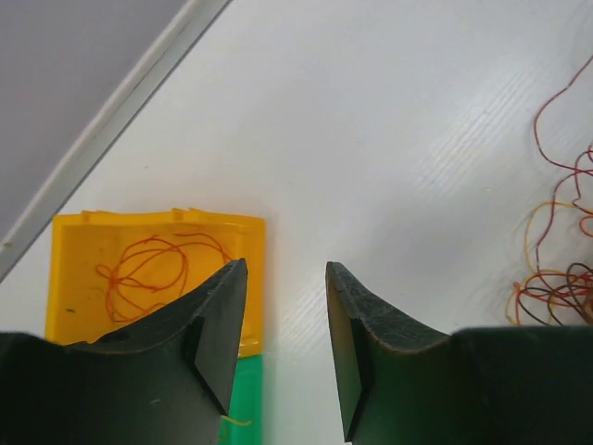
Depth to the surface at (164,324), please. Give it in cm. 8.2
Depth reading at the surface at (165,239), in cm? 37.2
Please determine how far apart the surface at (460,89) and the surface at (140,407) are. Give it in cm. 35.0
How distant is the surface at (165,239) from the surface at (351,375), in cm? 33.0
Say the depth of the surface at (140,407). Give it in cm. 5.7
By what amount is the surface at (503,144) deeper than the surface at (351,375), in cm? 23.4
